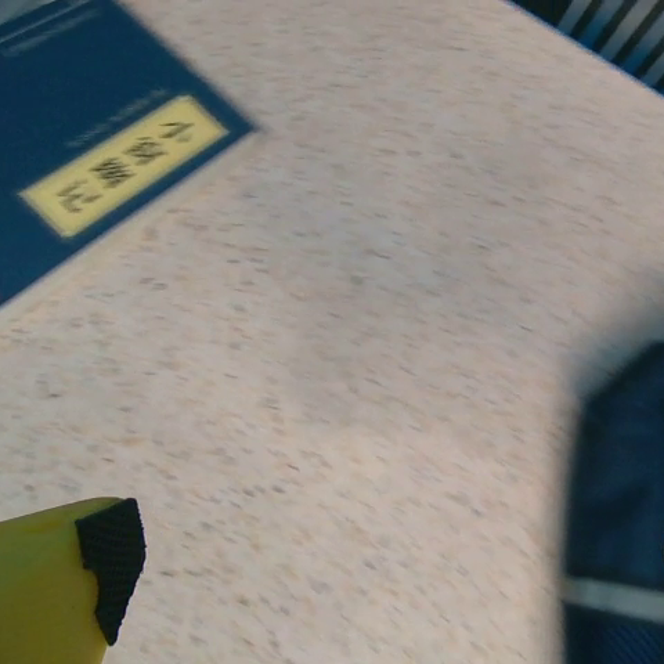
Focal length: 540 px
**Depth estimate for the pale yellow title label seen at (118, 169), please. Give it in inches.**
10.3 inches, roughly.

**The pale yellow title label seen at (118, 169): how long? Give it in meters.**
Around 0.095 meters long.

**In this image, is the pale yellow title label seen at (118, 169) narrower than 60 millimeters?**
Yes.

